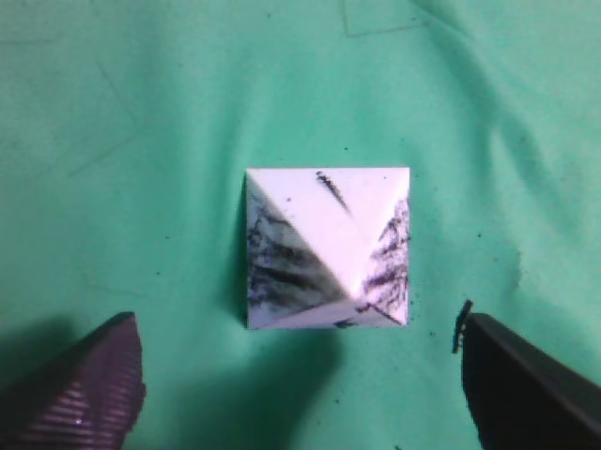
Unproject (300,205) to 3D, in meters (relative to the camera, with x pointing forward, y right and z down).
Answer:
(0.132, -0.001, -0.001)

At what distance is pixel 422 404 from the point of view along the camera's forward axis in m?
0.15

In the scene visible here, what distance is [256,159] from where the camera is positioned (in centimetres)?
14.5

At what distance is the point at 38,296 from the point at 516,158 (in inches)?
6.14

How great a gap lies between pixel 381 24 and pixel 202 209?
0.08m

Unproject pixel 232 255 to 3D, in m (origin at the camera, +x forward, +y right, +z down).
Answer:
(0.146, -0.022, 0.015)

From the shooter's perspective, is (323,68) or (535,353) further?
(323,68)

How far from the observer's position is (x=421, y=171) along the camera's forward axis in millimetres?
147

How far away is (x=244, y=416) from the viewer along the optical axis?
0.15 metres

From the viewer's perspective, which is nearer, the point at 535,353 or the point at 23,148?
the point at 535,353

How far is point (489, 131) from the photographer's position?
0.15 m

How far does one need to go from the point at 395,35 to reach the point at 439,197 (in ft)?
0.17

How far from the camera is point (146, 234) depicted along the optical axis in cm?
14.5

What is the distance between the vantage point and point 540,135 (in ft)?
0.48

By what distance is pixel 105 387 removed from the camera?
0.10 metres

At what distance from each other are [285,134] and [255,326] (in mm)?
60

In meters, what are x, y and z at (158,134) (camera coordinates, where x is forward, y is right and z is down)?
(0.142, -0.044, -0.023)

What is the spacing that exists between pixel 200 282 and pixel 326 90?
2.86 inches

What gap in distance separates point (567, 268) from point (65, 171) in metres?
0.16

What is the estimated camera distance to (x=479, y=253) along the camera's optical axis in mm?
148
